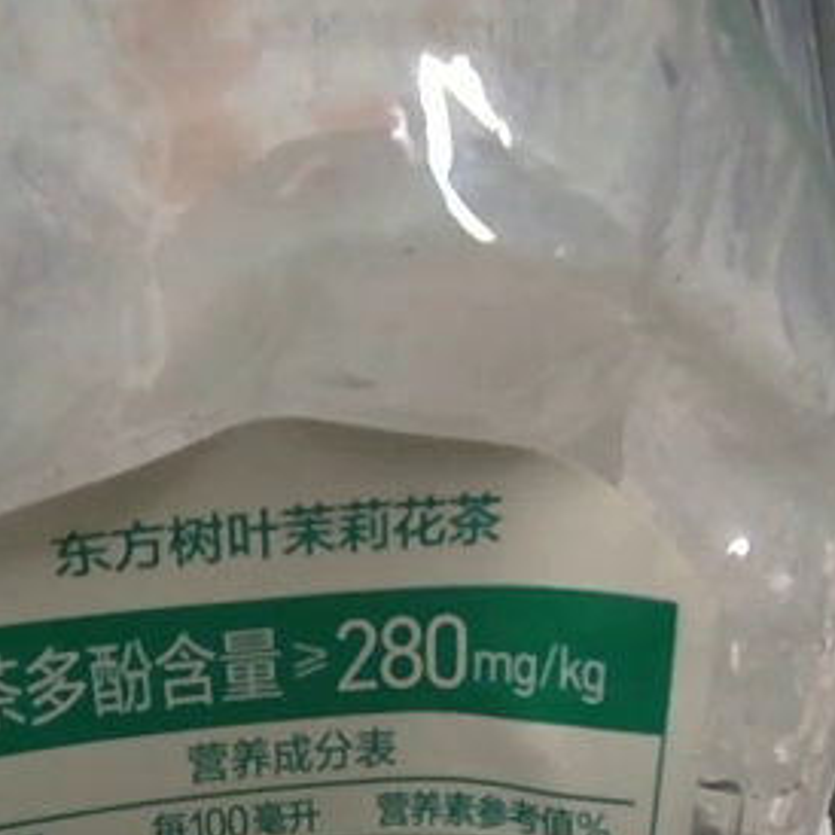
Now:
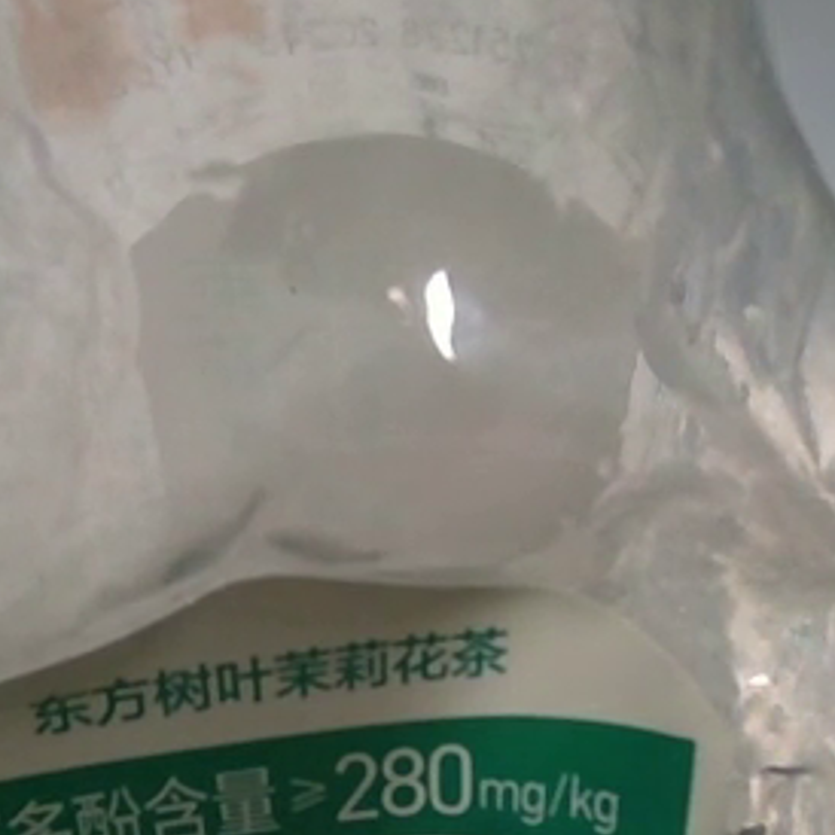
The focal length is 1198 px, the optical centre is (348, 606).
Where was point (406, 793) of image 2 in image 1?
moved
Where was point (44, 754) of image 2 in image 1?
moved
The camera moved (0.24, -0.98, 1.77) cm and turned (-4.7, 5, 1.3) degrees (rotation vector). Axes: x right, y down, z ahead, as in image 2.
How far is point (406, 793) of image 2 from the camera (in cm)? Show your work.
Same point in image 1: it moved, so can't triangulate
Depth ≈ 6.4 cm
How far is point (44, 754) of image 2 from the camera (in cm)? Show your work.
Same point in image 1: it moved, so can't triangulate
Depth ≈ 6.2 cm
